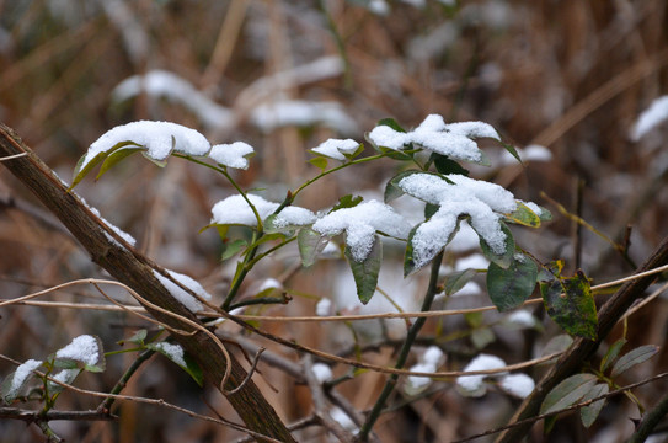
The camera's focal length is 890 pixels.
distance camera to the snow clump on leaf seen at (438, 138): 50 cm
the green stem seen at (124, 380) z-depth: 53 cm
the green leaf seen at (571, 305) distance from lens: 49 cm
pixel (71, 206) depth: 52 cm
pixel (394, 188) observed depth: 50 cm
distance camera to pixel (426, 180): 48 cm
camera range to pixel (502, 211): 48 cm
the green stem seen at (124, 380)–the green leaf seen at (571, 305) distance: 26 cm
